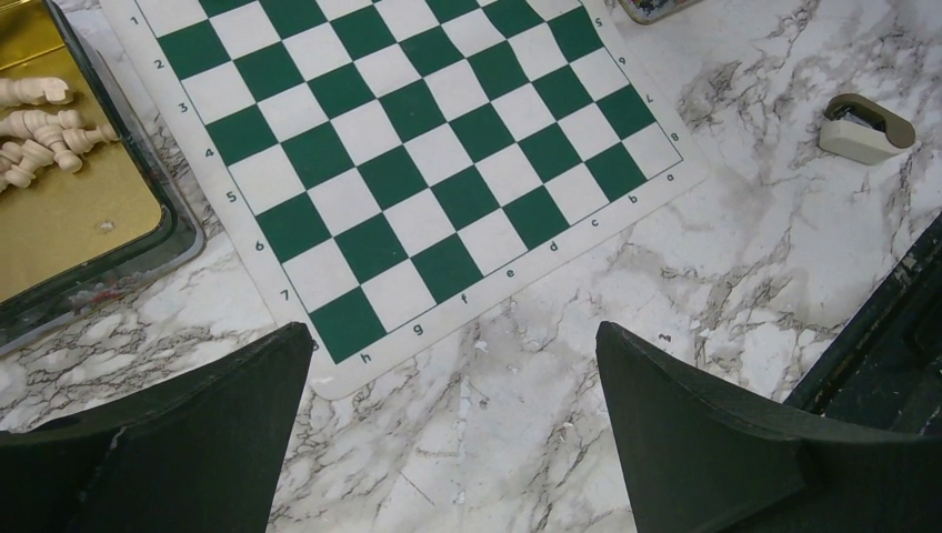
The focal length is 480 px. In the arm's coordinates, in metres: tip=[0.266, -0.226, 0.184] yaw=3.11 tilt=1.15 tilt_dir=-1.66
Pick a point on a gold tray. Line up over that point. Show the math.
Gold tray: pixel (87, 211)
Going straight down, the gripper lands at: (426, 371)
Gap right in the picture ≈ -0.214 m
Gap up in the picture ≈ 0.095 m
Picture right, in the arm's axes = (cos(yaw), sin(yaw)) = (cos(3.11), sin(3.11)) = (-1.000, 0.032)
Picture up, in the arm's axes = (-sin(yaw), cos(yaw)) = (-0.032, -1.000)
Move = gap right * picture right + gap up * picture up = -0.214 * (-1.000, 0.032) + 0.095 * (-0.032, -1.000) = (0.211, -0.102) m
New position = tip + move = (0.266, -0.226) + (0.211, -0.102) = (0.477, -0.328) m
Length of the move = sqrt(0.211^2 + (-0.102)^2) = 0.234 m
Lined up before moving (within 0.02 m)? 0.234 >= 0.02, so no
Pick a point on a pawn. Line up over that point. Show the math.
Pawn: pixel (47, 136)
Going straight down, the gripper lands at: (426, 371)
Gap right in the picture ≈ -0.233 m
Gap up in the picture ≈ 0.136 m
Picture right, in the arm's axes = (cos(yaw), sin(yaw)) = (cos(3.11), sin(3.11)) = (-1.000, 0.032)
Picture up, in the arm's axes = (-sin(yaw), cos(yaw)) = (-0.032, -1.000)
Move = gap right * picture right + gap up * picture up = -0.233 * (-1.000, 0.032) + 0.136 * (-0.032, -1.000) = (0.229, -0.143) m
New position = tip + move = (0.266, -0.226) + (0.229, -0.143) = (0.495, -0.369) m
Length of the move = sqrt(0.229^2 + (-0.143)^2) = 0.270 m
Lined up before moving (within 0.02 m)? 0.270 >= 0.02, so no
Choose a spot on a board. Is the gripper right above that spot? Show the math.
Board: pixel (430, 141)
Going straight down, the gripper lands at: (426, 371)
Gap right in the picture ≈ -0.002 m
Gap up in the picture ≈ 0.161 m
Picture right, in the arm's axes = (cos(yaw), sin(yaw)) = (cos(3.11), sin(3.11)) = (-1.000, 0.032)
Picture up, in the arm's axes = (-sin(yaw), cos(yaw)) = (-0.032, -1.000)
Move = gap right * picture right + gap up * picture up = -0.002 * (-1.000, 0.032) + 0.161 * (-0.032, -1.000) = (-0.003, -0.161) m
New position = tip + move = (0.266, -0.226) + (-0.003, -0.161) = (0.263, -0.387) m
Length of the move = sqrt((-0.003)^2 + (-0.161)^2) = 0.161 m
Lined up (within 0.02 m)? 0.161 >= 0.02, so no
